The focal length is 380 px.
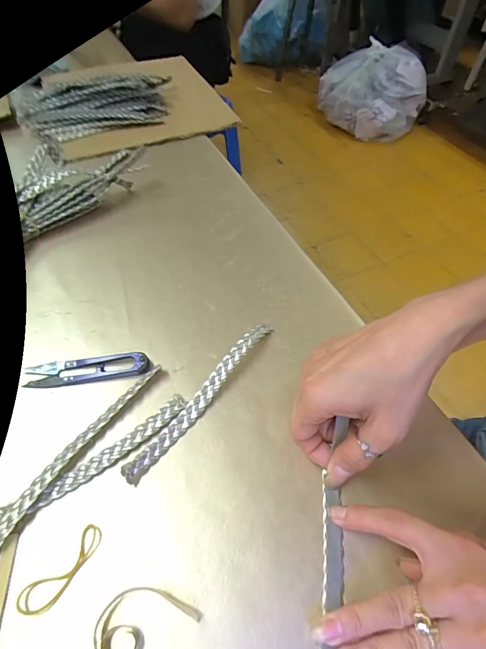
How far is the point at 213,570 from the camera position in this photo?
0.770ft

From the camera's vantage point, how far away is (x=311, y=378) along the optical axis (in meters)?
0.244

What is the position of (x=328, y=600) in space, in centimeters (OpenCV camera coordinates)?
(5.1, 16.6, 22.5)

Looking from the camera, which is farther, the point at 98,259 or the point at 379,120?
the point at 379,120

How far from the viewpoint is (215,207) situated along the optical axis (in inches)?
17.40

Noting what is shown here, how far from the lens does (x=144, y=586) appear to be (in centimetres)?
22.9

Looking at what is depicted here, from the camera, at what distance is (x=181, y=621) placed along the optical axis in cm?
22.2

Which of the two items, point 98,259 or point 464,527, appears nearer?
point 464,527

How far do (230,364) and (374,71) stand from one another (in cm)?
213.2

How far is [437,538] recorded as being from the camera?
0.214 meters

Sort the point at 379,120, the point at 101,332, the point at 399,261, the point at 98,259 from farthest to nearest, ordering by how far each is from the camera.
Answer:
the point at 379,120 → the point at 399,261 → the point at 98,259 → the point at 101,332

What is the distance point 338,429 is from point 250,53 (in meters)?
2.783

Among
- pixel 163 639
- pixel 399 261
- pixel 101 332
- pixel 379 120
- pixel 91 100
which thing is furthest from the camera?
pixel 379 120

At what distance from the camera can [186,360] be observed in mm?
327

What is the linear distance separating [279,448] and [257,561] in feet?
0.242

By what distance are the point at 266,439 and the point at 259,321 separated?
110 mm

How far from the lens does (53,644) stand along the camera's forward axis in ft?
0.699

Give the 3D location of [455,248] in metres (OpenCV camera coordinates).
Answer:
(0.863, -0.308, 1.525)

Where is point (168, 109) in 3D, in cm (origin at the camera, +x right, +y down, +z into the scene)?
(-11.4, -32.8, 57.4)

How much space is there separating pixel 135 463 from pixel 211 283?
0.592 feet

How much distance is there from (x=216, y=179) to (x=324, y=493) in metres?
0.377

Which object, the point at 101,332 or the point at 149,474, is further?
the point at 101,332

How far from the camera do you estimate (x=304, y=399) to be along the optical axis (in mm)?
240
